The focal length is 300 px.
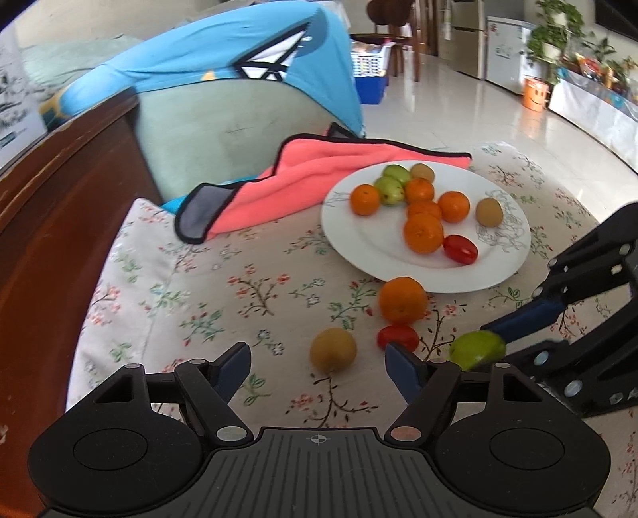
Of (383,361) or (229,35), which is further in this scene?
(229,35)

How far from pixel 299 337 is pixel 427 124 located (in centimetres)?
148.0

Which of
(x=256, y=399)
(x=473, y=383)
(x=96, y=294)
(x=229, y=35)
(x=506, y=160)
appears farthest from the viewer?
(x=506, y=160)

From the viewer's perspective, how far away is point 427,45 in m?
3.25

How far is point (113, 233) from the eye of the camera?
10.43 inches

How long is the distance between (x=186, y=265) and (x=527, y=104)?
8.288 feet

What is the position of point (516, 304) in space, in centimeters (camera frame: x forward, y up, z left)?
(19.4, -2.3, -15.2)

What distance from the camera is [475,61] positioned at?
6.763 ft

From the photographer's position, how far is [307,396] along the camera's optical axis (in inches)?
6.84

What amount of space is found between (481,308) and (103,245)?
1.144 feet

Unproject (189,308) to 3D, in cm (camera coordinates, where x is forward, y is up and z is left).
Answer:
(23.8, -2.8, 11.2)

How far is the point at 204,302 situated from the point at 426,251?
189mm

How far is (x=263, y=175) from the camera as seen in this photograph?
1.178ft

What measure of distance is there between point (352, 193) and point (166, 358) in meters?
0.22

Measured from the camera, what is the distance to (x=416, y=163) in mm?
328

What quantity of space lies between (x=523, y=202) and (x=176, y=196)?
18.84 inches

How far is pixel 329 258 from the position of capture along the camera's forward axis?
10.09 inches

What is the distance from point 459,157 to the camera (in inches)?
12.72

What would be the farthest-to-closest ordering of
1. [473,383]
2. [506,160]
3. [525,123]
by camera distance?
[525,123] > [506,160] > [473,383]

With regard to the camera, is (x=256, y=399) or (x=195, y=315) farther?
(x=195, y=315)

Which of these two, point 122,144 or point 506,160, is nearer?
point 122,144

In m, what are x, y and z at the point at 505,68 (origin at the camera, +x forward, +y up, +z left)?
(1.771, 1.837, -1.648)

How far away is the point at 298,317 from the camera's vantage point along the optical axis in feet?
0.71
